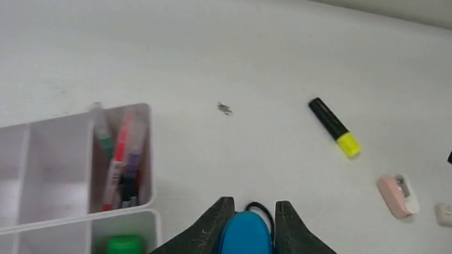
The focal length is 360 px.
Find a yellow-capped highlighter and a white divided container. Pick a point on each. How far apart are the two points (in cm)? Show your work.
Yellow-capped highlighter: at (347, 143), depth ≈ 53.2 cm
White divided container: at (41, 171), depth ≈ 35.3 cm
Difference in the image plane ≈ 34.3 cm
Depth difference = 53.2 - 35.3 = 17.9 cm
Total distance = √(difference in the image plane² + depth difference²) = √(34.3² + 17.9²) = 38.7 cm
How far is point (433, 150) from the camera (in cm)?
61.4
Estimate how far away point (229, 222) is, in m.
0.113
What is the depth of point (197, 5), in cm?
56.6
